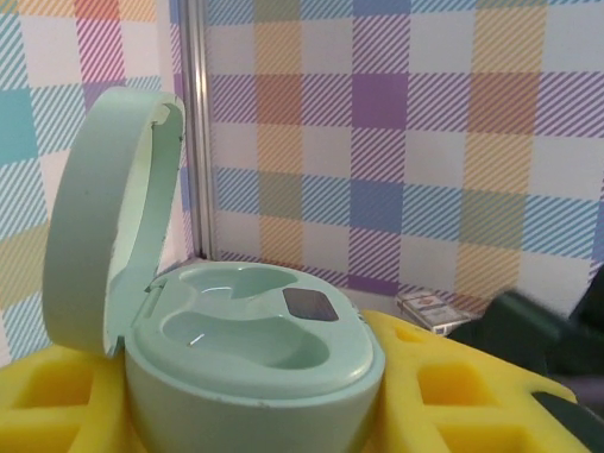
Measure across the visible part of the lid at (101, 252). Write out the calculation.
Physical size ≈ 3.7 cm
Endpoints: (79, 348), (140, 92)
Apparent size = √((140 - 79)² + (348 - 92)²) = 263 px
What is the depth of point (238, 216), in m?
0.921
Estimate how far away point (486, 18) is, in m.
0.654
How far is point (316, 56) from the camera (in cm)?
77.8
